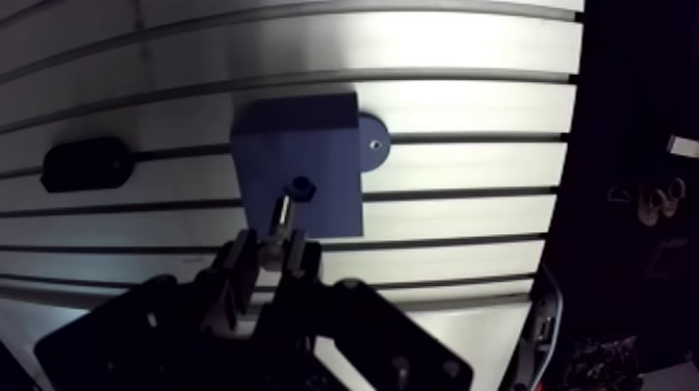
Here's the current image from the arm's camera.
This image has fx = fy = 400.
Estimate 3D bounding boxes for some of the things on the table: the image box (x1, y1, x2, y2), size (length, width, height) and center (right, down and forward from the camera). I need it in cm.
- black plastic part: [41, 137, 135, 192]; [9.9, 4.0, 2.5]; [-23.1, -2.8, 29.2] cm

